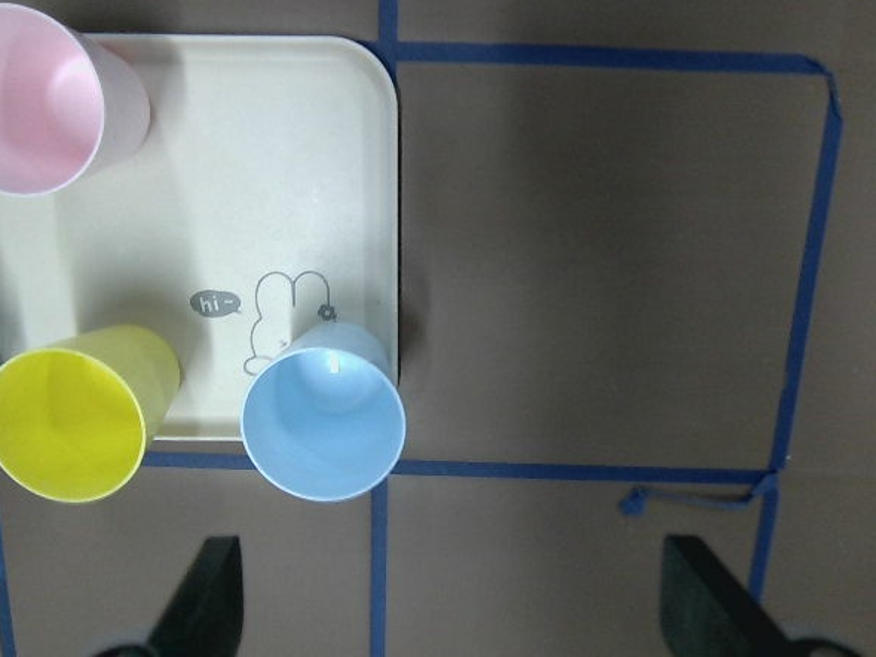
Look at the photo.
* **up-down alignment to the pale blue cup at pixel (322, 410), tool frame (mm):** 32 down
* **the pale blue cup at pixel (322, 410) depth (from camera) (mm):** 398
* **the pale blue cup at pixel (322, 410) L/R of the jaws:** left
